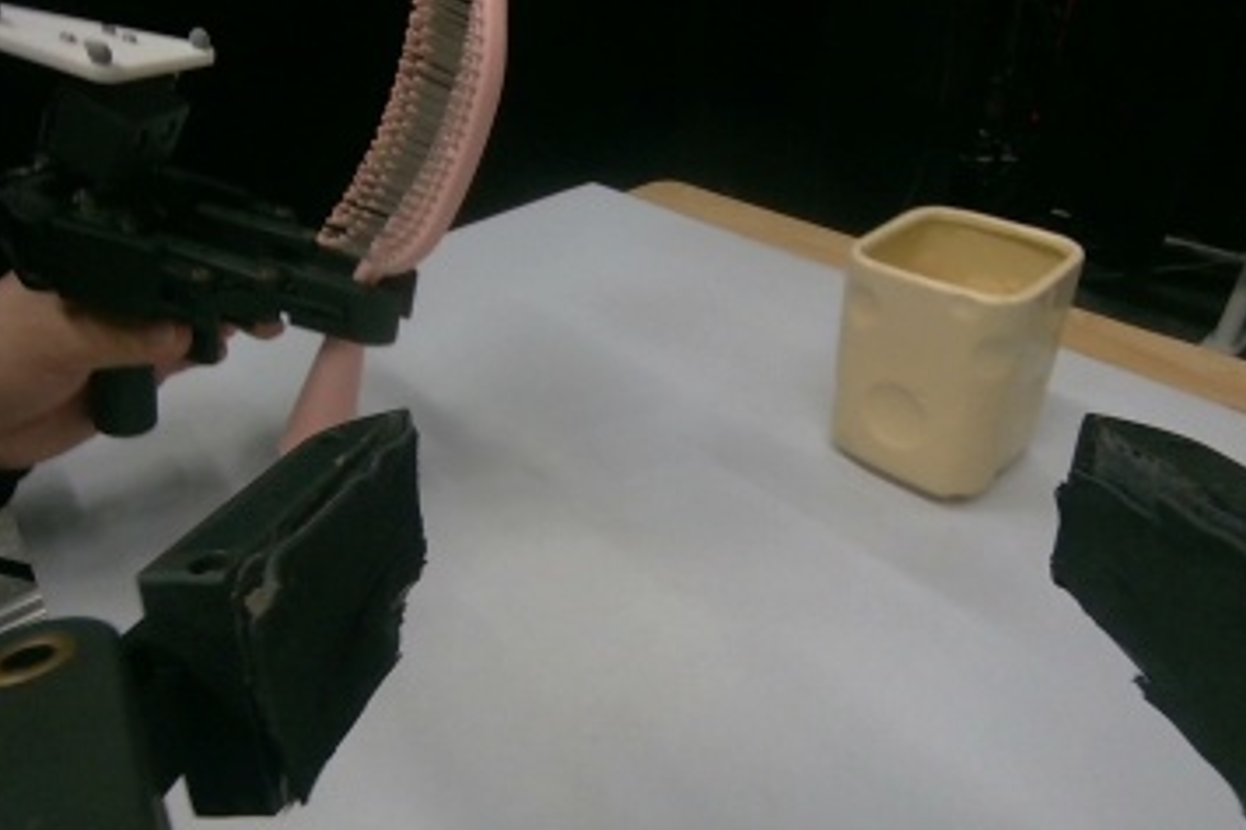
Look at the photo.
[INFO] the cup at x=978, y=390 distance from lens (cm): 31
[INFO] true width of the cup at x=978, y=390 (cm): 10
